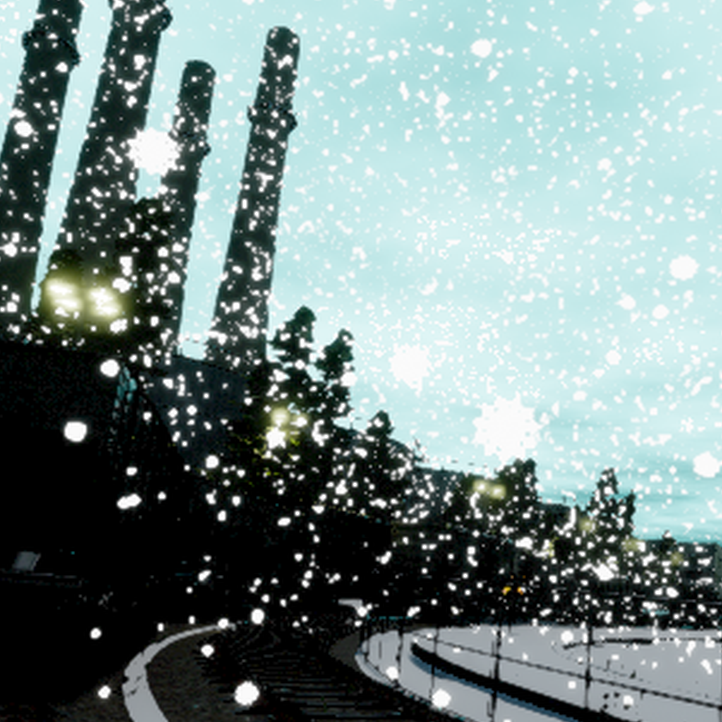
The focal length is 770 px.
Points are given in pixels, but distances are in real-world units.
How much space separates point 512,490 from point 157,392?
39.4 meters

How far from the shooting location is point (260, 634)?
21.0 m

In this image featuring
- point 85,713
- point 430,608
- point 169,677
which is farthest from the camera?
point 430,608

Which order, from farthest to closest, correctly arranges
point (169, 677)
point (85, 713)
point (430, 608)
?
point (430, 608) → point (169, 677) → point (85, 713)

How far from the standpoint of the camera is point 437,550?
37.4m

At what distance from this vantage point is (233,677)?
38.7ft

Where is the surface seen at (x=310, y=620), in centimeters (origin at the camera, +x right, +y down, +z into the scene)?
(-191, 1023, 2917)

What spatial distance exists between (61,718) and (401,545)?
31314 millimetres

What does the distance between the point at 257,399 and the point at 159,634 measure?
2479cm

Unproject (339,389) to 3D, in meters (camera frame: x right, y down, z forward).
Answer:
(-1.25, 2.14, 48.53)

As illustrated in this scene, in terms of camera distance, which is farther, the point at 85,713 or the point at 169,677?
the point at 169,677

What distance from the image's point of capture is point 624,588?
63.8 meters

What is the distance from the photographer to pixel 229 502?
26072 millimetres

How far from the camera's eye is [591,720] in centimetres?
1260

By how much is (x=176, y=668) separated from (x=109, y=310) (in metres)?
15.7

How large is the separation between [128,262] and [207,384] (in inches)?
1445

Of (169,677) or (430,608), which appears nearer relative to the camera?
(169,677)

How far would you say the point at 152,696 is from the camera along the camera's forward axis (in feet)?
35.3

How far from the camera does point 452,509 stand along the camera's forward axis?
6740 centimetres

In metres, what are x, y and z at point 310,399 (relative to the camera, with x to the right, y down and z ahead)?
(-2.97, 2.66, 47.00)

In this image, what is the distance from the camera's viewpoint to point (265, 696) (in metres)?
10.1

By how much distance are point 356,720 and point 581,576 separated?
1936 inches
